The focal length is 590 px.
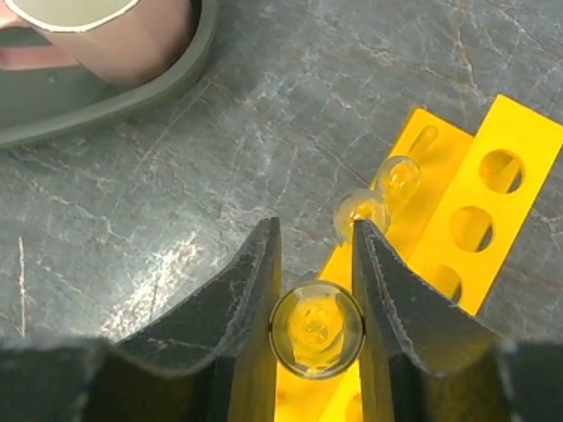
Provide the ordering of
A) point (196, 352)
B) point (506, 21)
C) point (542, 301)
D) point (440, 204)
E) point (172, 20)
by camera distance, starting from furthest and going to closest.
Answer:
point (506, 21)
point (542, 301)
point (172, 20)
point (440, 204)
point (196, 352)

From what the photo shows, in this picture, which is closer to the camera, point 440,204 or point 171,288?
point 440,204

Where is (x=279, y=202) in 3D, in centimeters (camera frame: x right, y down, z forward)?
(-0.1, -0.6, 37.3)

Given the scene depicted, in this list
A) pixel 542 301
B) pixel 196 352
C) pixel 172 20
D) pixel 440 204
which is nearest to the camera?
pixel 196 352

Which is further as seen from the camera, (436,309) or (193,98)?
(193,98)

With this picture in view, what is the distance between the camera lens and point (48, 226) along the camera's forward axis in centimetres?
38.7

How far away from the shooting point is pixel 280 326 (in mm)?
124

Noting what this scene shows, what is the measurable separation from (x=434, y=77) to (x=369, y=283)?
0.298 metres

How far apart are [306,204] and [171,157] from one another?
0.305ft

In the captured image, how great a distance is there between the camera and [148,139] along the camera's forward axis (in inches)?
15.29

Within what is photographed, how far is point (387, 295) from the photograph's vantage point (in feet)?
0.312

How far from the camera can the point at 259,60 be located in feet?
1.273

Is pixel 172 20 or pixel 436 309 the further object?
pixel 172 20

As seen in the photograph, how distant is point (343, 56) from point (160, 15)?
0.430 feet

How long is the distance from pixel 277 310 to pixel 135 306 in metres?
0.268

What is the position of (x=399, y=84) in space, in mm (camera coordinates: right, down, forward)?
(77, -83, 376)

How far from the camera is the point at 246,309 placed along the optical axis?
0.092 m

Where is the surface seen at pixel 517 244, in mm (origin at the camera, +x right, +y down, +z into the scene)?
(146, 21, 354)

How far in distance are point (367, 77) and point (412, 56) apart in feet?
0.110

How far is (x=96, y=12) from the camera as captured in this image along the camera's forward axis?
0.338 metres

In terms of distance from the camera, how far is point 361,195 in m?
0.361

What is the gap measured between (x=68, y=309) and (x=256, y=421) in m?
0.308

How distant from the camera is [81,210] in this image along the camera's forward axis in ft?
1.269
